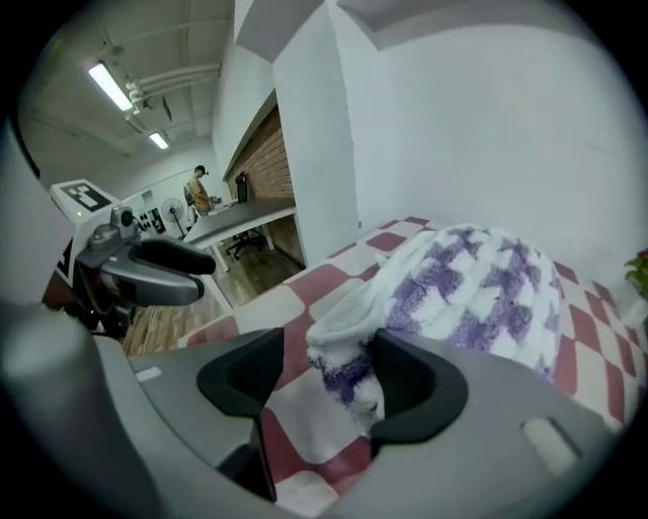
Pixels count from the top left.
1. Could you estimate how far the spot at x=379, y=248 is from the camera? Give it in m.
0.297 m
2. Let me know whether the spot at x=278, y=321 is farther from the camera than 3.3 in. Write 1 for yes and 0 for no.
1
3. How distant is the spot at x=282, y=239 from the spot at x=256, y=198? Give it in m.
0.803 m
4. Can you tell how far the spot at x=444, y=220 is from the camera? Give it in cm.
38.9 cm
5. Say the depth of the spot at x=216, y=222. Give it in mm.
978 mm
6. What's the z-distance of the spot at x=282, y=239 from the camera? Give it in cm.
175.8 cm
